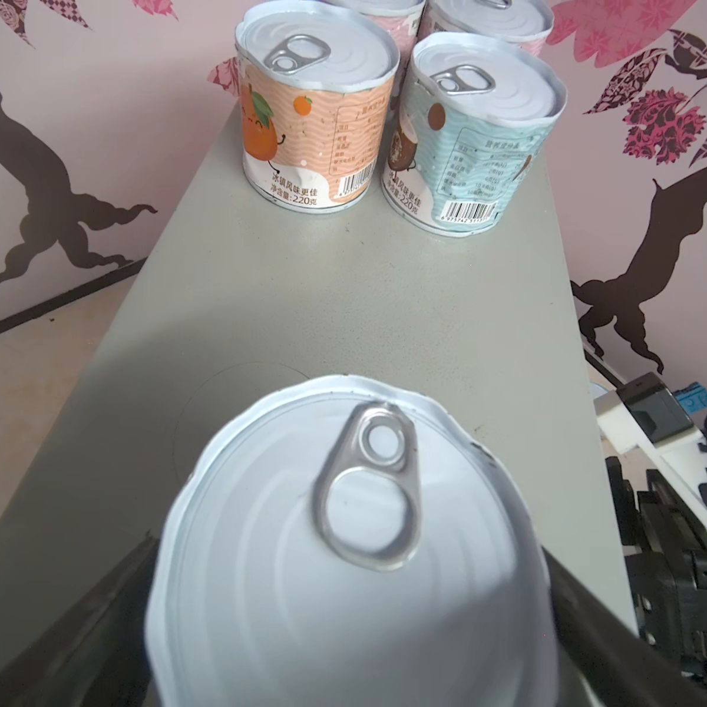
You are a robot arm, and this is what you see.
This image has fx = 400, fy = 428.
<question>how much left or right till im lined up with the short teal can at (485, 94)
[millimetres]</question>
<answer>Right: 72 millimeters</answer>
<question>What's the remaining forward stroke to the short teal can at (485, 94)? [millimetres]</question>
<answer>~144 millimeters</answer>
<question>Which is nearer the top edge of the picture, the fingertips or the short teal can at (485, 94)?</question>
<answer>The short teal can at (485, 94)</answer>
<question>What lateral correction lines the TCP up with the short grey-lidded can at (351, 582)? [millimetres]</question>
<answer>Right: 4 millimeters</answer>
